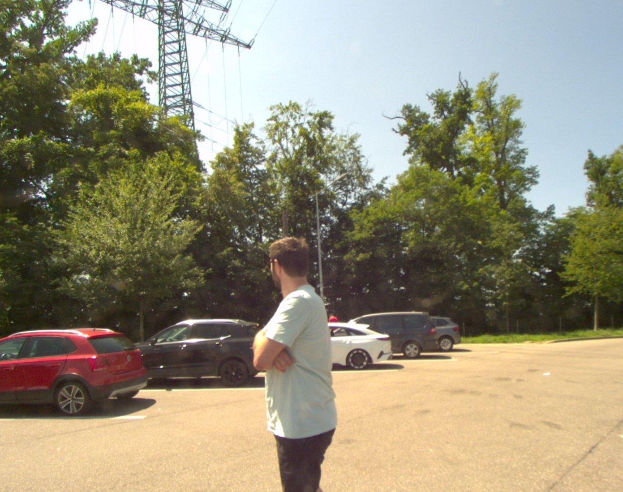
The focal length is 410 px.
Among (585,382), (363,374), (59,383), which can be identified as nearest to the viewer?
(59,383)

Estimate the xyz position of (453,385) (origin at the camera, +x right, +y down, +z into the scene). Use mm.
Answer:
(3392, 3265, 9120)

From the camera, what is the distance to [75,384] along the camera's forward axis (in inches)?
258

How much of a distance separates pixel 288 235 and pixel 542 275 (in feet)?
81.3

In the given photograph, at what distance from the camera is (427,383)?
371 inches

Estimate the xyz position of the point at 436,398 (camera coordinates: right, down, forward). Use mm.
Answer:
(2521, 3020, 7656)

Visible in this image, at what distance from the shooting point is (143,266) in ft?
53.6

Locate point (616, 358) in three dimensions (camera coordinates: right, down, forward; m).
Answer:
(10.41, 3.80, 13.11)

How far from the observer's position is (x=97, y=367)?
6.78m

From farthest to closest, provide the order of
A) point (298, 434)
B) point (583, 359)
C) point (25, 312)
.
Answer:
point (25, 312) → point (583, 359) → point (298, 434)

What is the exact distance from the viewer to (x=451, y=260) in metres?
27.0

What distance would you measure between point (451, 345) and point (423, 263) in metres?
12.8

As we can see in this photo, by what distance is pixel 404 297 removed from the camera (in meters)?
28.6

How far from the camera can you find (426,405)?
701 cm

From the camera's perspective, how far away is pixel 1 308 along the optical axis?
19850 mm

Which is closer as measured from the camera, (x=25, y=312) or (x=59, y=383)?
(x=59, y=383)

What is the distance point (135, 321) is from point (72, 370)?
642 inches

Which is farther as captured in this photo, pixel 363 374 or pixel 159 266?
pixel 159 266

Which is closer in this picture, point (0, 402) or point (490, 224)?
point (0, 402)

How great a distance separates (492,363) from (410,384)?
5054 mm

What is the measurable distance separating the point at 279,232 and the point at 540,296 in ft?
73.5

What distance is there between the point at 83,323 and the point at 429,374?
18.0m

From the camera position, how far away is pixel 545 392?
782cm
